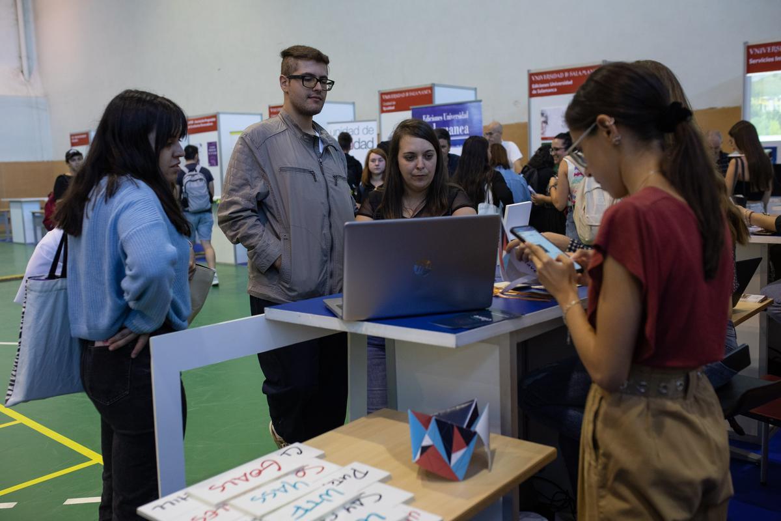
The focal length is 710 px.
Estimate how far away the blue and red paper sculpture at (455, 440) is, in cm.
137.8
